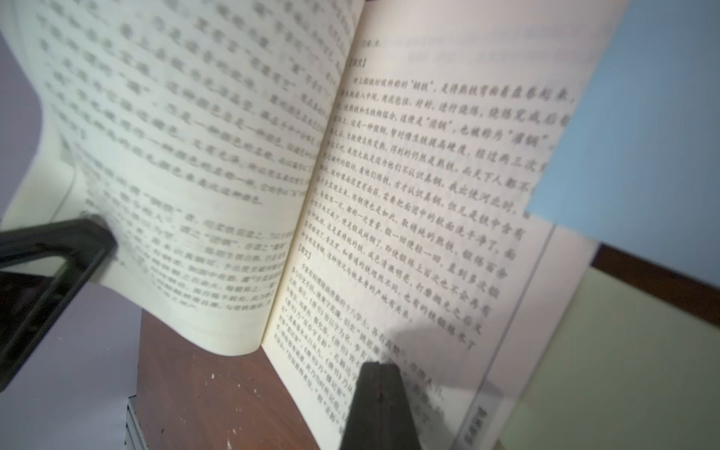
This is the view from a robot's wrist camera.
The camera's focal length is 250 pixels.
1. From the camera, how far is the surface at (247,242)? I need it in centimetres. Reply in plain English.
The surface at (247,242) appears at a camera distance of 11.6 centimetres.
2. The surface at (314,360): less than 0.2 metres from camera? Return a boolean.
true
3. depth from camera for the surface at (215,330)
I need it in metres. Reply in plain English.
The depth of the surface at (215,330) is 0.136 metres.
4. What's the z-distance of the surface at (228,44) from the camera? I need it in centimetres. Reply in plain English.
In this image, the depth of the surface at (228,44) is roughly 8.0 centimetres.
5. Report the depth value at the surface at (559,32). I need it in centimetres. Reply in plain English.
The estimated depth of the surface at (559,32) from the camera is 6.9 centimetres.
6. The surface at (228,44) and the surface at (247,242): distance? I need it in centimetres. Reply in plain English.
The Euclidean distance from the surface at (228,44) to the surface at (247,242) measures 7.2 centimetres.
